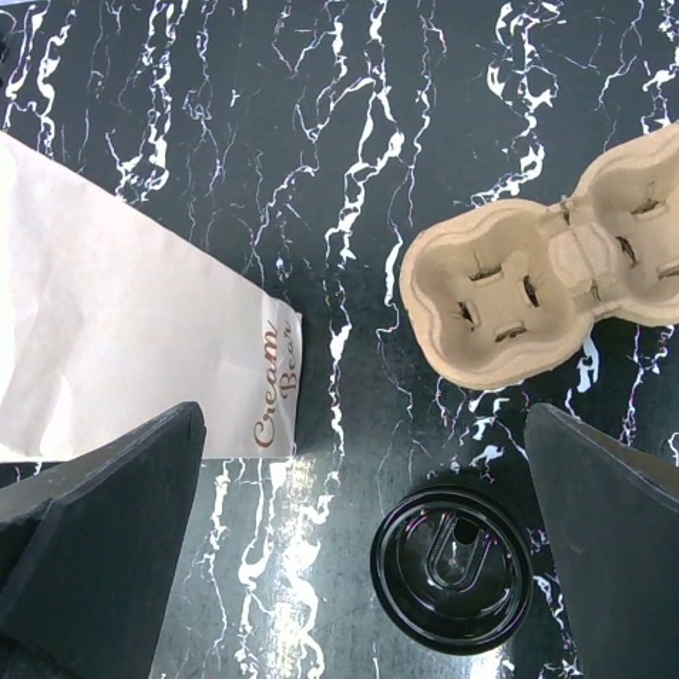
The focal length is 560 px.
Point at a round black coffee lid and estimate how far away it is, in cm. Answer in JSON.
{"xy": [451, 572], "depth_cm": 31.6}
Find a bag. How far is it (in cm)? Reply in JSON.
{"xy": [69, 319], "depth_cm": 21.5}
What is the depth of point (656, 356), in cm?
36.4
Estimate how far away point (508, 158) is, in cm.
41.3
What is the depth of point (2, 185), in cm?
18.6
